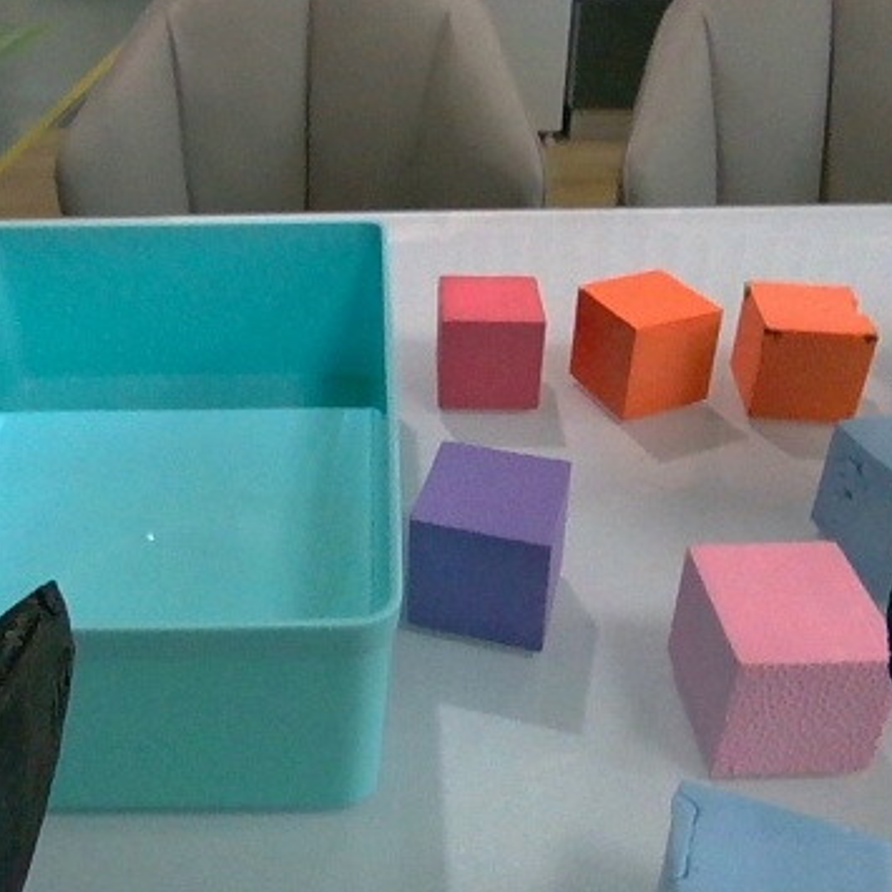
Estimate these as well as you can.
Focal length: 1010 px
For the TCP to reach the block at column 777, row 636, what translation is needed in the TCP frame? I'd say 13.5 cm right, 18.5 cm down and 17.4 cm forward.
